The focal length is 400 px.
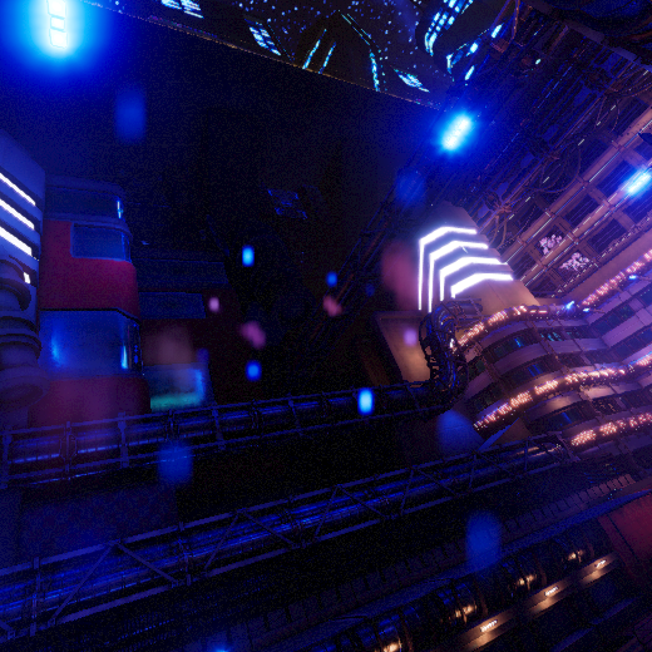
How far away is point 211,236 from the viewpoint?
45.5m

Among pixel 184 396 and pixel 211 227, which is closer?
pixel 184 396

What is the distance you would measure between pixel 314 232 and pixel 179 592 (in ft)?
213

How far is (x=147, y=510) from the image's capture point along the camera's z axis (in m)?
20.1

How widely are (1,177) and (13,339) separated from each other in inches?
693

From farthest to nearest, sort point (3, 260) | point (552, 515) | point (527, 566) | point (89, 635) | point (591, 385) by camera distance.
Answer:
point (591, 385) → point (552, 515) → point (527, 566) → point (3, 260) → point (89, 635)

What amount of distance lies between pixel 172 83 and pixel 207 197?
16547 millimetres

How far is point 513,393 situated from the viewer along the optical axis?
3847 cm

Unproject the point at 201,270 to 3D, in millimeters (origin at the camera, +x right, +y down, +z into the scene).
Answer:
(-13991, -6242, 43581)

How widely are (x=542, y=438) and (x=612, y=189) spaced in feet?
122

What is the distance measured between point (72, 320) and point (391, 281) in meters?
38.2

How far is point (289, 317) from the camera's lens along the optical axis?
1889 inches

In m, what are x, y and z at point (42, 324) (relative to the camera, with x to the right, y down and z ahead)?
(-18.19, -0.14, 24.38)

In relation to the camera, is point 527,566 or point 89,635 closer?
point 89,635

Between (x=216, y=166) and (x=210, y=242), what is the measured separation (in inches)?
847

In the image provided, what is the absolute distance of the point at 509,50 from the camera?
968 centimetres

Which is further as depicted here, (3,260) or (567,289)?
(567,289)

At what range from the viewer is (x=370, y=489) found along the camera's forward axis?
71.6ft

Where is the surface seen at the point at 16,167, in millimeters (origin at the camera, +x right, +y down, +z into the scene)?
(-22706, -11647, 27627)

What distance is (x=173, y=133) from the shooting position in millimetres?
62399

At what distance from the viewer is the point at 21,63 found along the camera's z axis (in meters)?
48.3

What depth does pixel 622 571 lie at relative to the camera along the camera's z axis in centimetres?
2699

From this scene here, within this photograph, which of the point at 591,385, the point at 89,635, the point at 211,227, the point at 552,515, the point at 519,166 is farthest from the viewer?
the point at 519,166
